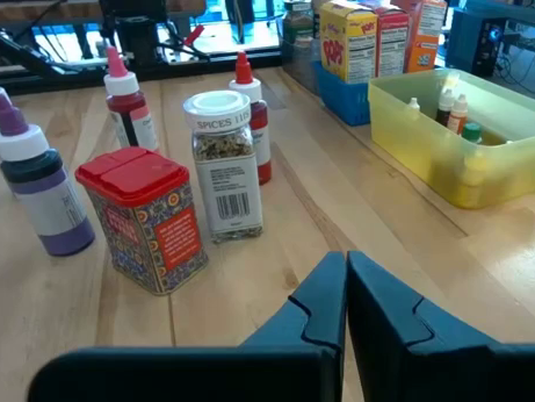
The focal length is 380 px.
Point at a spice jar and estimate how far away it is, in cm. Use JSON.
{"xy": [217, 109], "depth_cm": 24.3}
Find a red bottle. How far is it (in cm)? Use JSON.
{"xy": [127, 102], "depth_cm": 34.5}
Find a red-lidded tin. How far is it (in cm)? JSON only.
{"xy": [135, 181], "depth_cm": 22.2}
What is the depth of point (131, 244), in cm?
24.0
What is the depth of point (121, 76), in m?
0.335
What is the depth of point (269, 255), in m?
0.290
